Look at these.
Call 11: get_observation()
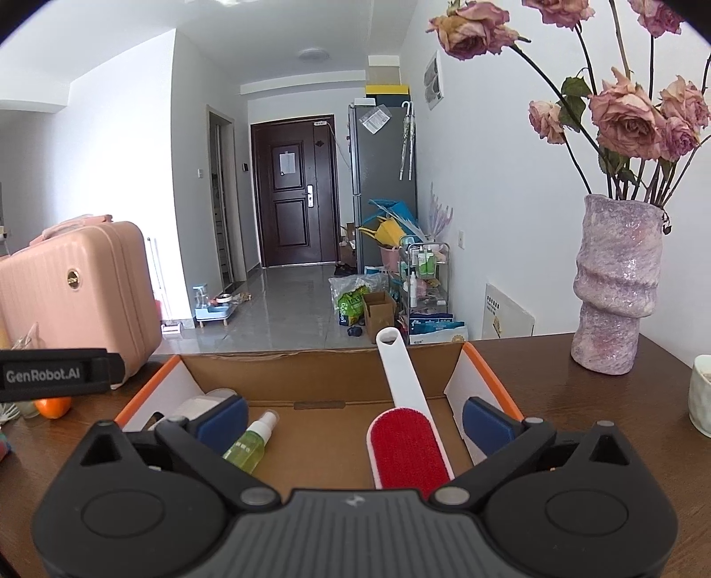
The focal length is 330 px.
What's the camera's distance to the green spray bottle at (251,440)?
11 in
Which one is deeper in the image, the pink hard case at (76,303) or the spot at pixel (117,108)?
the spot at pixel (117,108)
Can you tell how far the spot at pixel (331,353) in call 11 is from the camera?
14 in
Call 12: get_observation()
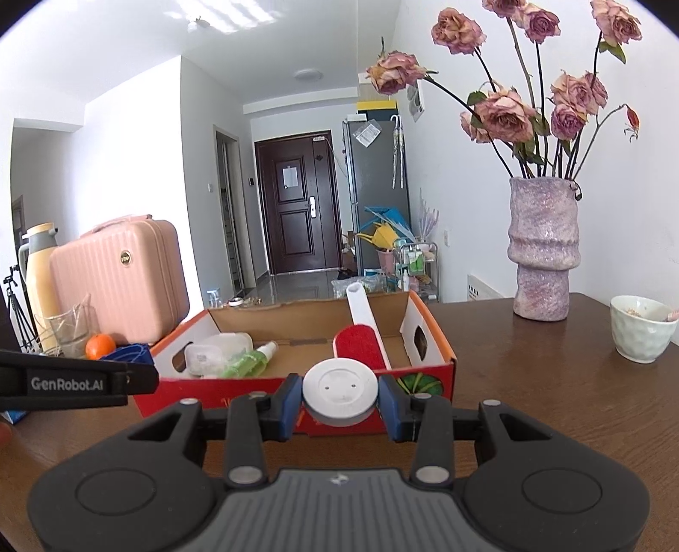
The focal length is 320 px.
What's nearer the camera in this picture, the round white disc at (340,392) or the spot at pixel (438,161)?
the round white disc at (340,392)
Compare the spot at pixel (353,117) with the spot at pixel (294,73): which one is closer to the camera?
the spot at pixel (353,117)
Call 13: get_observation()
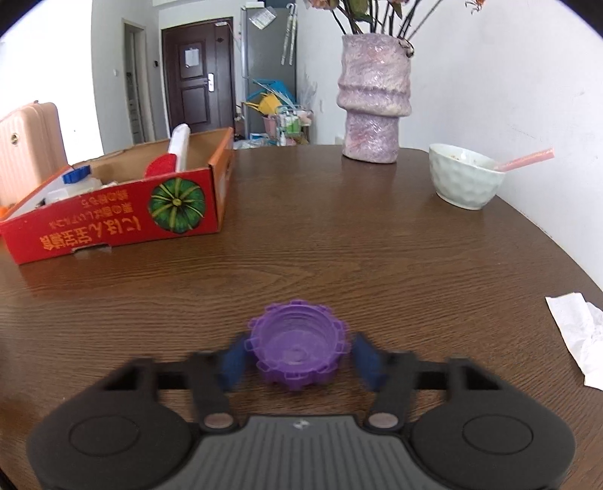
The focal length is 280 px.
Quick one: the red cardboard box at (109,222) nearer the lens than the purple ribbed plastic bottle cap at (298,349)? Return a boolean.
false
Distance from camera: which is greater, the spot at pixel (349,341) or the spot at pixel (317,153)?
the spot at pixel (317,153)
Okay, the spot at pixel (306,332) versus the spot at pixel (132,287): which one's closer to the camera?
the spot at pixel (306,332)
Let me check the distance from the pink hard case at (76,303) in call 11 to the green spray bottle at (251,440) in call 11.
12 in
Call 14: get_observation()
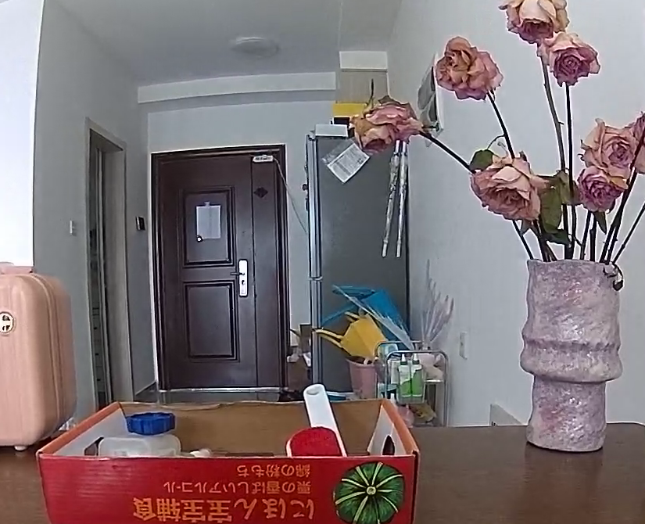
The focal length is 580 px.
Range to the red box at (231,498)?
17 in
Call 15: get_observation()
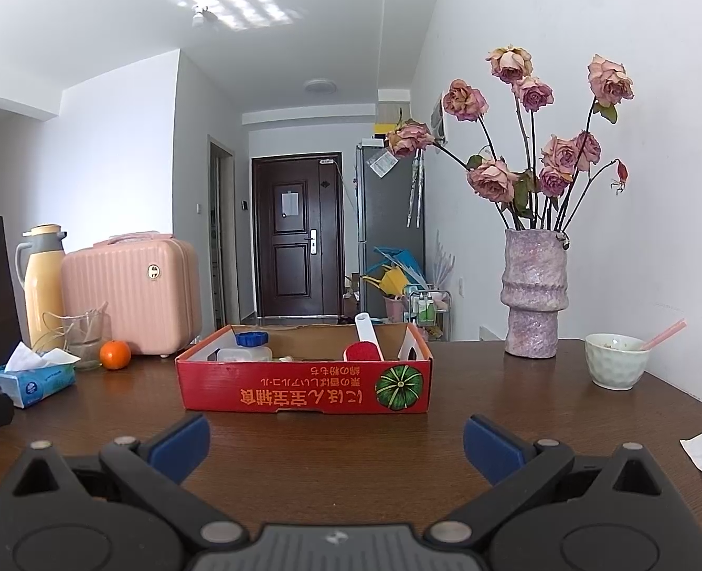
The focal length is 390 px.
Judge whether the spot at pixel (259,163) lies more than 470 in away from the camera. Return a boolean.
false
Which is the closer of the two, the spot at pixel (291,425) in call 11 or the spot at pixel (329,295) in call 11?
the spot at pixel (291,425) in call 11
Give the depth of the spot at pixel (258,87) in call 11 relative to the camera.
138 in
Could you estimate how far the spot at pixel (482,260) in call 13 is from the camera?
10 in
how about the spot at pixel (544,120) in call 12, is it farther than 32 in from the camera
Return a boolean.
false
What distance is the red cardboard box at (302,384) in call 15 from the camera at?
18 in
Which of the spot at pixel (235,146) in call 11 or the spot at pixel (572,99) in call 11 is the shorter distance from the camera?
the spot at pixel (572,99) in call 11
